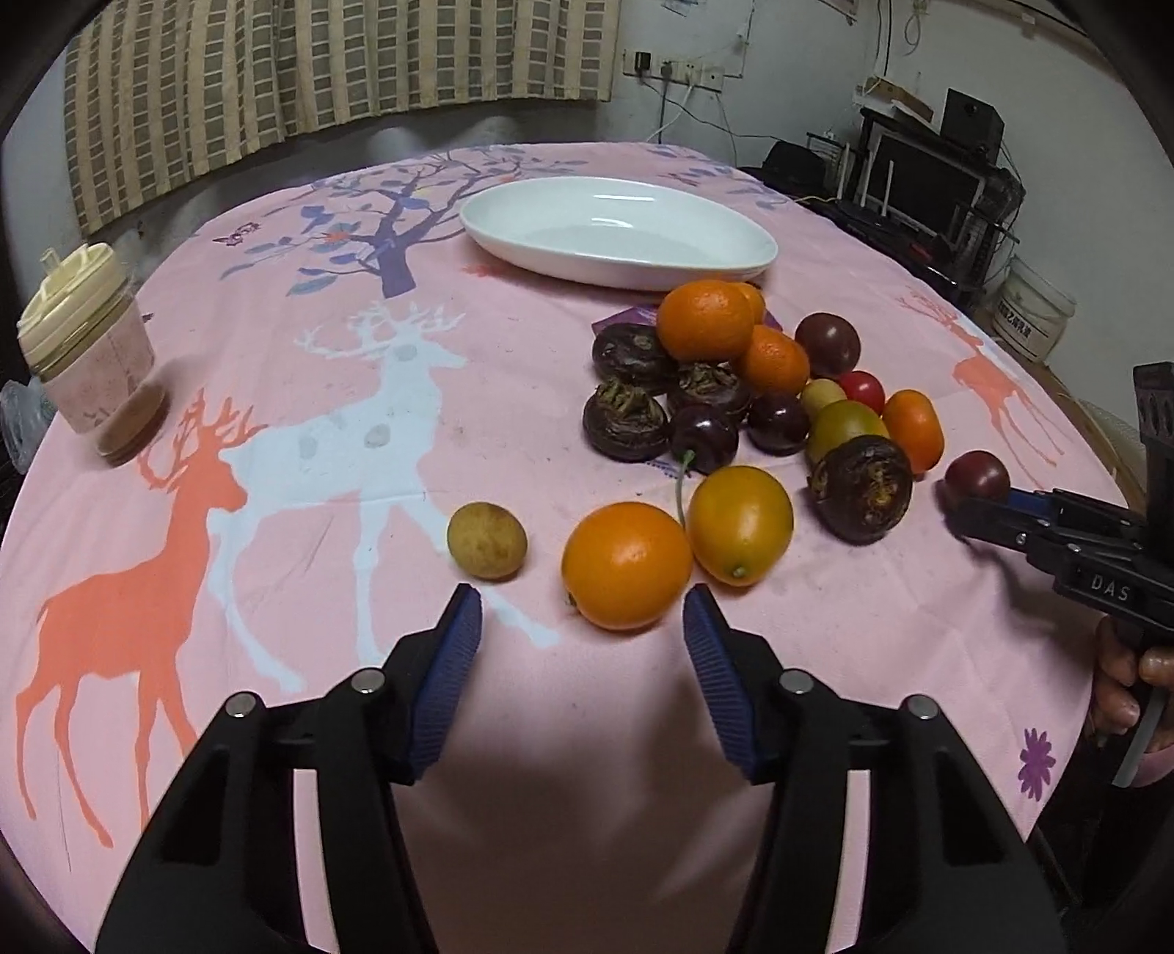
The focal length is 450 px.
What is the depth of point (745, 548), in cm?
13.0
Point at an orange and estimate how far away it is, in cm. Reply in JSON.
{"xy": [626, 566], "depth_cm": 12.0}
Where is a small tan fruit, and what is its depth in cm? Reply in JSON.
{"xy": [486, 540], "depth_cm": 13.5}
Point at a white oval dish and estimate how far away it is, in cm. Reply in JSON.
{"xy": [617, 228], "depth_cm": 36.0}
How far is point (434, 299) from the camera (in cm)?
26.3
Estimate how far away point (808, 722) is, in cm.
6.3
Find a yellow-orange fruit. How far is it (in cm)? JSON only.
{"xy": [739, 525], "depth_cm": 13.2}
